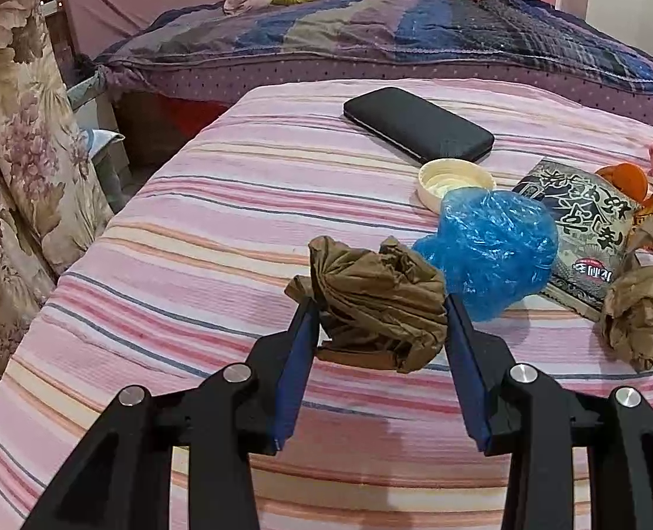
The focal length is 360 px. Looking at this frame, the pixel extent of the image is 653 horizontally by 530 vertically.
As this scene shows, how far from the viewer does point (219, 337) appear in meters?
0.191

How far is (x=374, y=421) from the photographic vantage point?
0.502ft

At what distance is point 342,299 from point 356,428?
0.259 ft

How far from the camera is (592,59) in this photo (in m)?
0.627

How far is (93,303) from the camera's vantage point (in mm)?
209

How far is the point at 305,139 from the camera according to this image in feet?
1.112

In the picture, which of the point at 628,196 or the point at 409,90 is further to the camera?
the point at 409,90

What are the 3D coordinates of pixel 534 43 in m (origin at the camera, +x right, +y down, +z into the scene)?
(0.518, -0.557, 0.682)

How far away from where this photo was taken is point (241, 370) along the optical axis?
0.080 metres

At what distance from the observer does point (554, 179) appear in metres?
0.224

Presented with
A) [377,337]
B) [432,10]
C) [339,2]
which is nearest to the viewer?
[377,337]

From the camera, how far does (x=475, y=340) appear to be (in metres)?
0.088

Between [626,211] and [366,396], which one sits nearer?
[366,396]

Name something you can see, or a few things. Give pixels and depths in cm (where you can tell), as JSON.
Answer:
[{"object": "cream lid", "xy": [455, 179]}, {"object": "snack packet", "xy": [584, 219], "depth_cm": 19.2}, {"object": "crumpled brown paper wad", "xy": [372, 298], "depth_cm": 10.5}, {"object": "striped bed", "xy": [201, 219], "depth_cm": 26.3}, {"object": "black case", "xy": [416, 125], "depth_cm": 32.3}]

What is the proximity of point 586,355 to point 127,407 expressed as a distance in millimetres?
203

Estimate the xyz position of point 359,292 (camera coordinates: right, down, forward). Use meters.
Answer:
(0.009, 0.008, 0.105)

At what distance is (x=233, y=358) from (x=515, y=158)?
292mm

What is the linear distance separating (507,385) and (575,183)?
214mm
